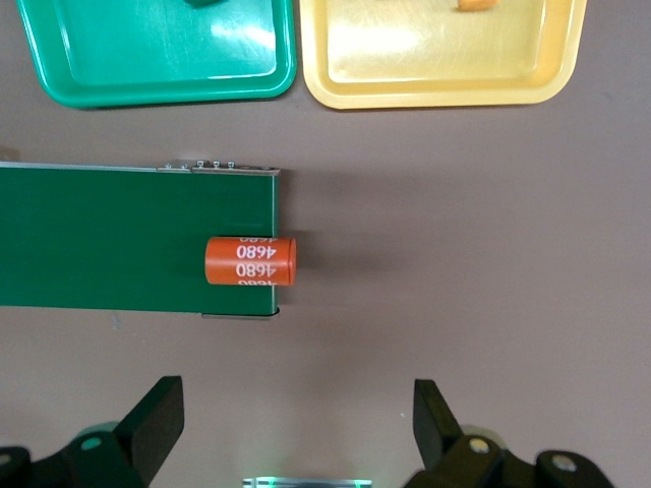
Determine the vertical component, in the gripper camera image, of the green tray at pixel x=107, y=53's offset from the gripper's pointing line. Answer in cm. up: 22.7
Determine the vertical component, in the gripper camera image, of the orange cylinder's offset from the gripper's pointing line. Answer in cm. up: 2.0
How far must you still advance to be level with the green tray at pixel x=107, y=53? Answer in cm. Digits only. 26.1
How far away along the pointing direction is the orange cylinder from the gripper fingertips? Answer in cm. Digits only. 21.0
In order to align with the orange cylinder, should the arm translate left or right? left
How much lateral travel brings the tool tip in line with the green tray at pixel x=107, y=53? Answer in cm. left: 21.1
